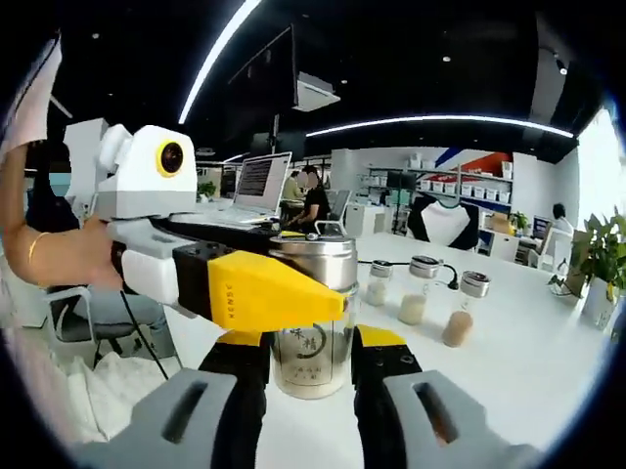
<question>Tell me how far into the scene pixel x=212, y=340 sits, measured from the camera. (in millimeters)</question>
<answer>approx. 257 mm</answer>
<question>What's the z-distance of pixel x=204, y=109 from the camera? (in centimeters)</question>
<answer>approx. 331 cm</answer>
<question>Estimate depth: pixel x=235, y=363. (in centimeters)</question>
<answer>approx. 7 cm</answer>
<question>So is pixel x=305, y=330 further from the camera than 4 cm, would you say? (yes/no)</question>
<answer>yes</answer>
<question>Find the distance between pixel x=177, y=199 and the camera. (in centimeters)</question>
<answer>approx. 13 cm</answer>
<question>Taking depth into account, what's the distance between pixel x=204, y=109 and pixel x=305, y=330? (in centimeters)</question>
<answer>approx. 470 cm</answer>
